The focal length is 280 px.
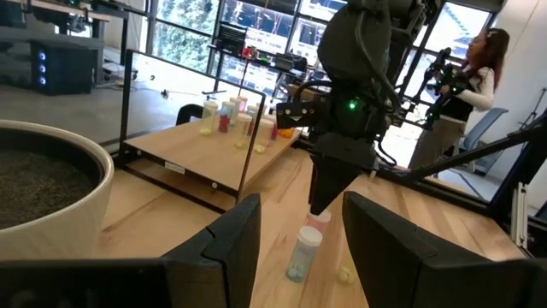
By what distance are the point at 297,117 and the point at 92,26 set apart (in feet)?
11.307

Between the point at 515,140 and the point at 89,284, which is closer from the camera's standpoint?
the point at 89,284

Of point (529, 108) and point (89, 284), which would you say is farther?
point (529, 108)

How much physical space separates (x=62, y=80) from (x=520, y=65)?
4.925 meters

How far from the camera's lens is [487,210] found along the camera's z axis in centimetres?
71.4

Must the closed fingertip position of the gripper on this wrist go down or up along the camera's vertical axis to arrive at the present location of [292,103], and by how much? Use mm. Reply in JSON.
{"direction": "up", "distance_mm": 81}

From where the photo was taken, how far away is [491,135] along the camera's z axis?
352.6cm

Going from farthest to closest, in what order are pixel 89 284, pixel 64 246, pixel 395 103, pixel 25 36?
pixel 25 36, pixel 395 103, pixel 64 246, pixel 89 284

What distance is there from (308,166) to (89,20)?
3.279 meters

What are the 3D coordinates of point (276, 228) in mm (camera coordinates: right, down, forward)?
(0, 105, 407)

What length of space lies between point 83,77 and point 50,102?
16.55 inches

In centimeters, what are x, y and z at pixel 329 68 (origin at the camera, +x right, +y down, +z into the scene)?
(4.9, -8.1, 25.2)

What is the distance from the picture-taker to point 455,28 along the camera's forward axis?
3.388m

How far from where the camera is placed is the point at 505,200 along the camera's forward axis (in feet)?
2.286

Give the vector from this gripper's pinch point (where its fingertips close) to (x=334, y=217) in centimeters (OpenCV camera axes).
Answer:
(9.2, 8.6, 37.3)

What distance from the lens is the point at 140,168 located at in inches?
17.56

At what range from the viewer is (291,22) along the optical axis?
136.33 inches

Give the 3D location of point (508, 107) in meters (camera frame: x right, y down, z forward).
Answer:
(2.907, -0.623, 3.416)

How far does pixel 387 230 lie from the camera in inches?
2.80

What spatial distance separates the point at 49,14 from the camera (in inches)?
102.75

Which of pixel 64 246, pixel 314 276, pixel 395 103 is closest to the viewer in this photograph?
pixel 64 246

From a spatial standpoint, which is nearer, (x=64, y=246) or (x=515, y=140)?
(x=64, y=246)

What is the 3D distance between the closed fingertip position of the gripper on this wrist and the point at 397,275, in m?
0.048

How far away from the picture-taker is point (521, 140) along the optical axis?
2.166 ft

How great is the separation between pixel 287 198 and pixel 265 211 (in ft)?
0.225

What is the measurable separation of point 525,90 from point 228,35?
12.165 feet

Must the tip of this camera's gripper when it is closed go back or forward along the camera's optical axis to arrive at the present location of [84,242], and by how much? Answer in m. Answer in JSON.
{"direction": "forward", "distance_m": 0.049}
